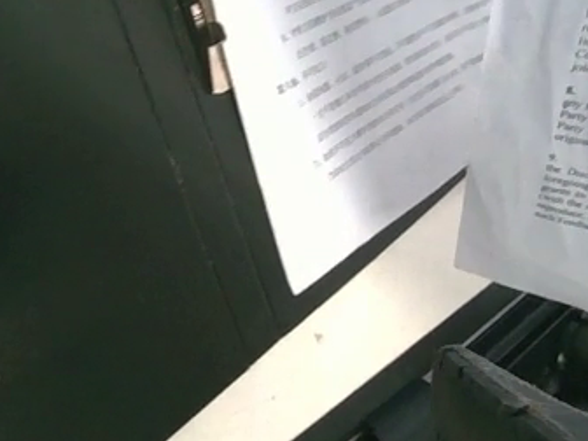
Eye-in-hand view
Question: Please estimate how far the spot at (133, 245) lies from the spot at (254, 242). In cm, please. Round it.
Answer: ~6 centimeters.

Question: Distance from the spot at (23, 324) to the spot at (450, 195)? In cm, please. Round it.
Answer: ~25 centimeters.

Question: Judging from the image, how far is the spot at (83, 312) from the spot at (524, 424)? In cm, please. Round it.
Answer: ~17 centimeters.

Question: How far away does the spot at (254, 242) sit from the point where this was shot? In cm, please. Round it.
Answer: ~30 centimeters.

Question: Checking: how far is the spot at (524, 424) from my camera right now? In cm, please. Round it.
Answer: ~11 centimeters.

